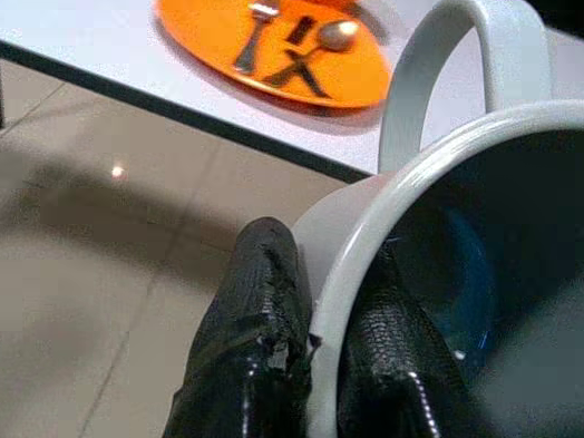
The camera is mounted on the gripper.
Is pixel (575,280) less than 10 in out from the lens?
yep
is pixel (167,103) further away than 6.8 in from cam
yep
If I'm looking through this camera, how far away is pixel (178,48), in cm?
36.7 cm
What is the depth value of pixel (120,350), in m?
0.883 m
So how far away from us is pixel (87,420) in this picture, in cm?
80.0 cm
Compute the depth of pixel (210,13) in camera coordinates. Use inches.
16.7 in
